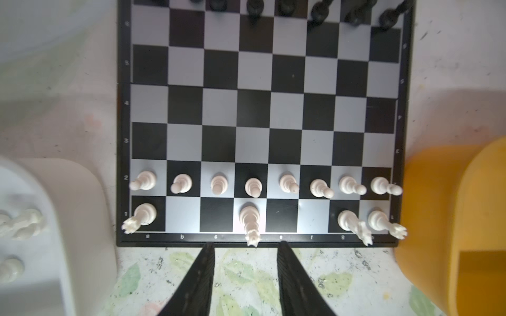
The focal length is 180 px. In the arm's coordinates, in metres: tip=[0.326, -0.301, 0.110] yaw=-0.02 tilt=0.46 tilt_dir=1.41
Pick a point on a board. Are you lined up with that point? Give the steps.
Board: pixel (254, 109)
Spot straight below the gripper: (239, 208)
Gap right in the picture ~ 0.014 m
Gap up in the picture ~ 0.087 m
Picture right, in the arm's axes = (cos(yaw), sin(yaw)) = (cos(-0.02), sin(-0.02)) = (1.000, -0.020)
Picture up, in the arm's axes = (-sin(yaw), cos(yaw)) = (0.020, 1.000)
Move = gap right * picture right + gap up * picture up = 0.014 * (1.000, -0.020) + 0.087 * (0.020, 1.000) = (0.016, 0.087) m
New position = tip + move = (0.326, -0.301) + (0.016, 0.087) = (0.342, -0.214) m
Length of the move = sqrt(0.016**2 + 0.087**2) = 0.088 m
Lined up (within 0.02 m)? 0.088 >= 0.02, so no
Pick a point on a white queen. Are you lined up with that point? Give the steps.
White queen: pixel (249, 218)
Spot straight below the gripper: (239, 208)
Gap right in the picture ~ 0.008 m
Gap up in the picture ~ -0.006 m
Picture right, in the arm's axes = (cos(yaw), sin(yaw)) = (cos(-0.02), sin(-0.02)) = (1.000, -0.020)
Picture up, in the arm's axes = (-sin(yaw), cos(yaw)) = (0.020, 1.000)
Move = gap right * picture right + gap up * picture up = 0.008 * (1.000, -0.020) + (-0.006) * (0.020, 1.000) = (0.008, -0.006) m
New position = tip + move = (0.326, -0.301) + (0.008, -0.006) = (0.334, -0.307) m
Length of the move = sqrt(0.008**2 + (-0.006)**2) = 0.010 m
Lined up (within 0.02 m)? 0.010 < 0.02, so yes
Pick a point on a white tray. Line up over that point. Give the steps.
White tray: pixel (68, 218)
Spot straight below the gripper: (239, 208)
Gap right in the picture ~ -0.122 m
Gap up in the picture ~ 0.007 m (measured in the arm's xy plane; from this camera angle, the point appears below the landing spot)
Picture right, in the arm's axes = (cos(yaw), sin(yaw)) = (cos(-0.02), sin(-0.02)) = (1.000, -0.020)
Picture up, in the arm's axes = (-sin(yaw), cos(yaw)) = (0.020, 1.000)
Move = gap right * picture right + gap up * picture up = -0.122 * (1.000, -0.020) + 0.007 * (0.020, 1.000) = (-0.122, 0.009) m
New position = tip + move = (0.326, -0.301) + (-0.122, 0.009) = (0.204, -0.292) m
Length of the move = sqrt((-0.122)**2 + 0.009**2) = 0.122 m
Lined up already (within 0.02 m)? 0.122 >= 0.02, so no
